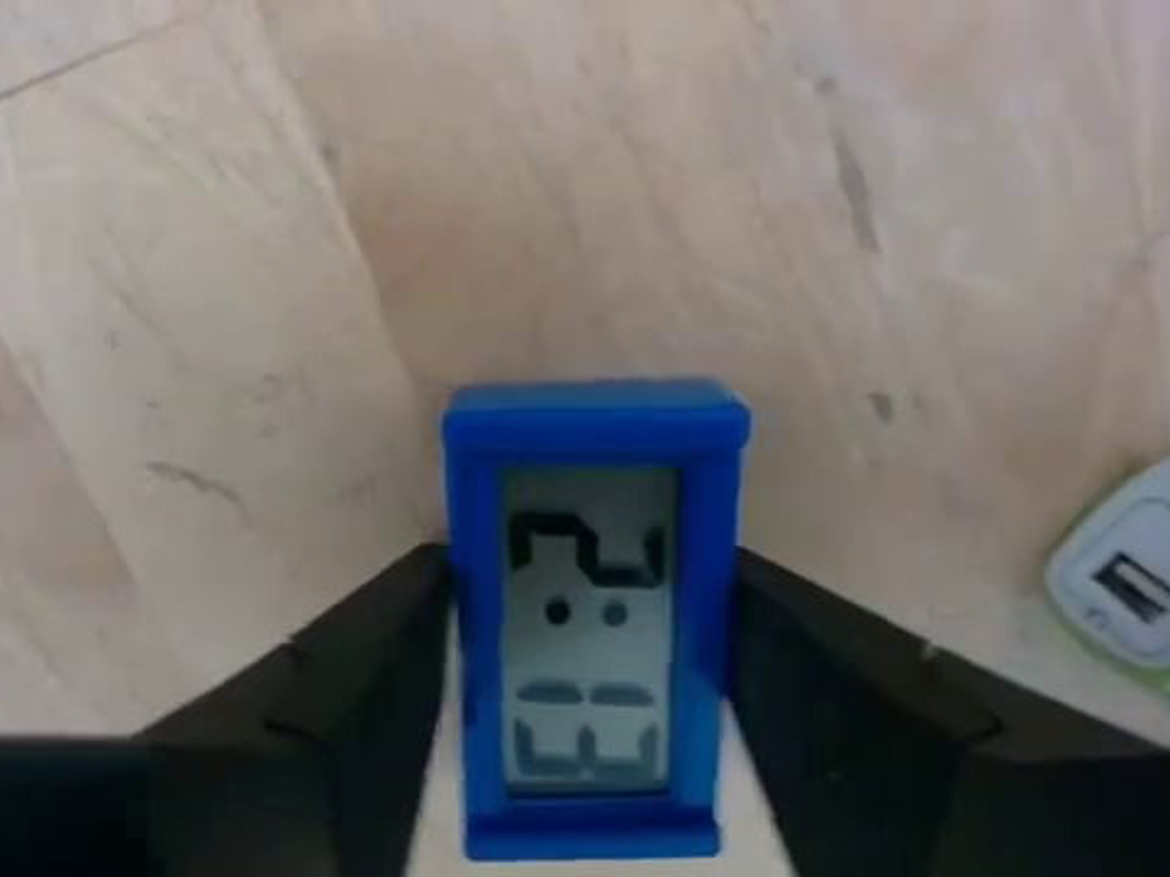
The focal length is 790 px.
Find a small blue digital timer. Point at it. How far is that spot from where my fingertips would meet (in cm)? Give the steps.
Where the fingertips would meet: at (577, 573), depth: about 10.9 cm
Small blue digital timer: at (591, 464), depth: about 9.0 cm
Forward = object depth - fingertip depth = 9.0 - 10.9 = -1.9 cm
Right of the fingertips: about 0.0 cm
Down from the fingertips: about -1.6 cm
Total distance = sqrt(forward^2 + right^2 + down^2) = sqrt((-1.9)^2 + 0.0^2 + (-1.6)^2) = 2.5 cm
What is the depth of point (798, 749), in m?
0.08
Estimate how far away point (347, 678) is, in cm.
6.8
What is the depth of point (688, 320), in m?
0.10
